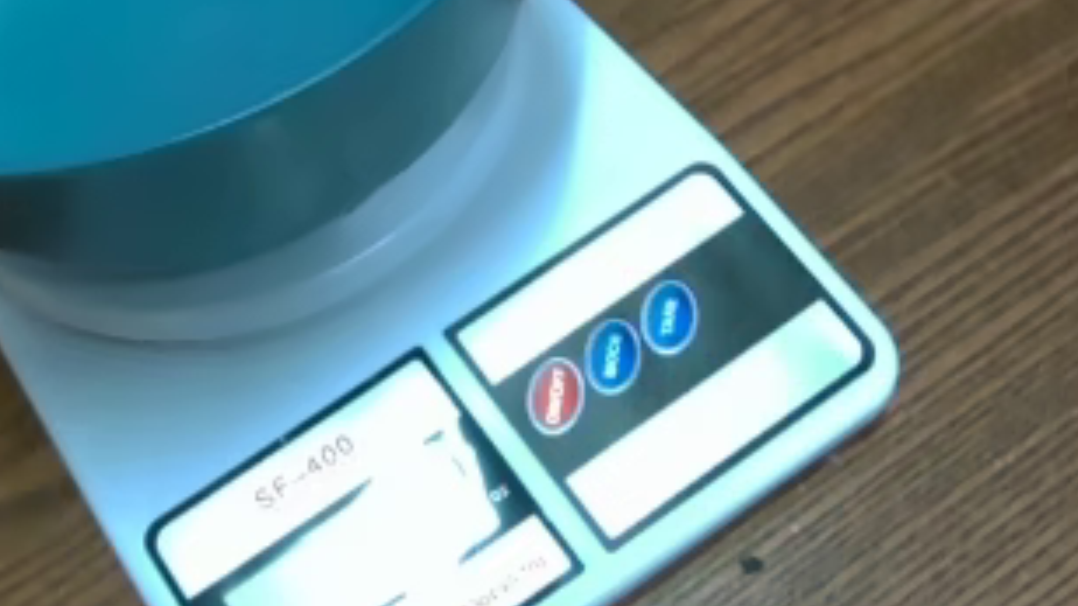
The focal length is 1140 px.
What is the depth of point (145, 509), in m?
0.228
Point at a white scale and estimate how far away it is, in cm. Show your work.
Location: (407, 429)
Edges: (108, 536), (733, 161)
Apparent size = √((733 − 108)² + (536 − 161)²) = 729 px
Real size ≈ 15.1 cm
Depth = focal length × real size / apparent size = 1140 × 15.1 / 729 = 23.6 cm
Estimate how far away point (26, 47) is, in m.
0.260
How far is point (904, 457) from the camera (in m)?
0.232
